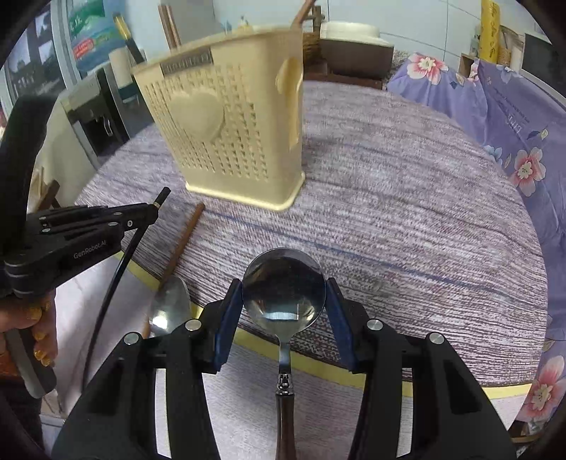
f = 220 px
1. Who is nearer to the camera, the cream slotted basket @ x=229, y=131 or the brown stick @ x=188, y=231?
the cream slotted basket
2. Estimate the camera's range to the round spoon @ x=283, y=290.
Roughly 11.0 centimetres from the viewpoint.
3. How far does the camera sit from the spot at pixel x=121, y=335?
Depth: 13.5 centimetres.
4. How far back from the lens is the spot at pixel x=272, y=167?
It's 16.7 centimetres away.
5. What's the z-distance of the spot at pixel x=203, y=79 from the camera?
11.4 centimetres or so.
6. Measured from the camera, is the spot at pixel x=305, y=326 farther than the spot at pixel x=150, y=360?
yes
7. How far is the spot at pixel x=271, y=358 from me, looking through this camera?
12.6 centimetres, roughly.
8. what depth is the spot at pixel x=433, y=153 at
Depth: 24.5 centimetres.
